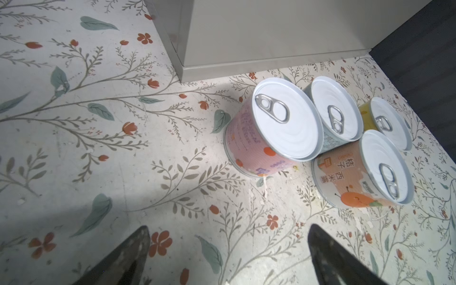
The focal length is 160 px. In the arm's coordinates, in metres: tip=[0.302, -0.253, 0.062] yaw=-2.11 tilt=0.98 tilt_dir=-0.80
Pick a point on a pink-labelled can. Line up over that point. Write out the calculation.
Pink-labelled can: at (273, 138)
Going straight down, the gripper lands at: (205, 233)
Error right in the picture ~ 0.034 m
Error up in the picture ~ 0.061 m
Picture right, in the arm's axes = (cos(yaw), sin(yaw)) = (cos(-2.11), sin(-2.11)) = (-0.513, -0.858)
Picture up, in the arm's axes = (-sin(yaw), cos(yaw)) = (0.858, -0.513)
Move = error right * picture right + error up * picture up = 0.034 * (-0.513, -0.858) + 0.061 * (0.858, -0.513) = (0.035, -0.060) m
Goal = tip + move = (0.302, -0.253) + (0.035, -0.060) = (0.337, -0.313) m
Distance to move = sqrt(0.035**2 + (-0.060)**2) = 0.069 m
Already lined up (within 0.02 m)? 0.069 >= 0.02, so no
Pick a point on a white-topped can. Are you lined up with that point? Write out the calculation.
White-topped can: at (361, 175)
Going straight down, the gripper lands at: (205, 233)
Error right in the picture ~ 0.139 m
Error up in the picture ~ 0.045 m
Picture right, in the arm's axes = (cos(yaw), sin(yaw)) = (cos(-2.11), sin(-2.11)) = (-0.513, -0.858)
Picture up, in the arm's axes = (-sin(yaw), cos(yaw)) = (0.858, -0.513)
Move = error right * picture right + error up * picture up = 0.139 * (-0.513, -0.858) + 0.045 * (0.858, -0.513) = (-0.033, -0.142) m
Goal = tip + move = (0.302, -0.253) + (-0.033, -0.142) = (0.269, -0.395) m
Distance to move = sqrt((-0.033)**2 + (-0.142)**2) = 0.146 m
Lined up (within 0.02 m)? 0.146 >= 0.02, so no
